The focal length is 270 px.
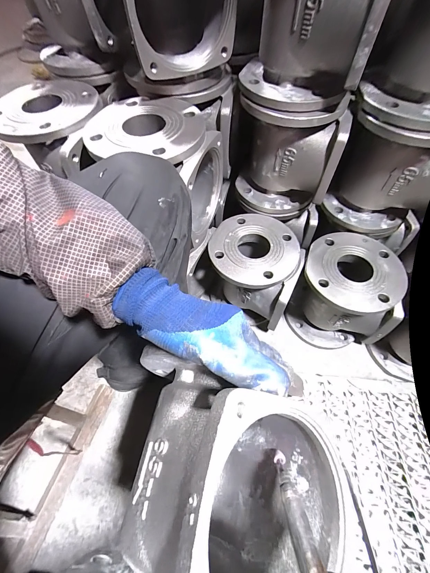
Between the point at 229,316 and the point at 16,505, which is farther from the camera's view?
the point at 16,505

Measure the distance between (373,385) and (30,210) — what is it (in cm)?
46.5

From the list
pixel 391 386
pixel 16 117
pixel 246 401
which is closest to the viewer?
pixel 246 401

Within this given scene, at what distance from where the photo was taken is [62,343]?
0.30m

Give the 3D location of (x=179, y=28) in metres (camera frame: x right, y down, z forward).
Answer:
(-0.065, -0.469, 0.485)

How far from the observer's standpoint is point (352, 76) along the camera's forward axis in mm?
339

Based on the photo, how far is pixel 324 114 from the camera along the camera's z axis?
15.68 inches

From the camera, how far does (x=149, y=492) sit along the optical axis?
8.39 inches

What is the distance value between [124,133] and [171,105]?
10.0cm

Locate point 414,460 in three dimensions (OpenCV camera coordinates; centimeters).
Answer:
(25.6, 22.3, 34.2)

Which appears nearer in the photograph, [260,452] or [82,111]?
[260,452]

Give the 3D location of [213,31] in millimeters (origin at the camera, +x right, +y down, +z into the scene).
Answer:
(-2, -400, 418)

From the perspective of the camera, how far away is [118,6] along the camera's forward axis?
0.43 metres

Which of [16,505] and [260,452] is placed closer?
[260,452]

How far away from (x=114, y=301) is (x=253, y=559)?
0.852 ft

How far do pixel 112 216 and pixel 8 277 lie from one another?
0.458 feet

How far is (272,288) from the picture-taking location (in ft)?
1.70

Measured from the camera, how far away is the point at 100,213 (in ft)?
0.76

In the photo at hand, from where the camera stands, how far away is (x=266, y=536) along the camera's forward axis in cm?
24.5

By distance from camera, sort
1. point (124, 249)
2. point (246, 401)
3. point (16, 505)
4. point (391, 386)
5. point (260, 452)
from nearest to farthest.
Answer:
point (246, 401), point (124, 249), point (260, 452), point (391, 386), point (16, 505)

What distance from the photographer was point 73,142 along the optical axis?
1.334ft

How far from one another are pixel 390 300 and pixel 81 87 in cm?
65.5

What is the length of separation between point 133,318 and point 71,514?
489mm
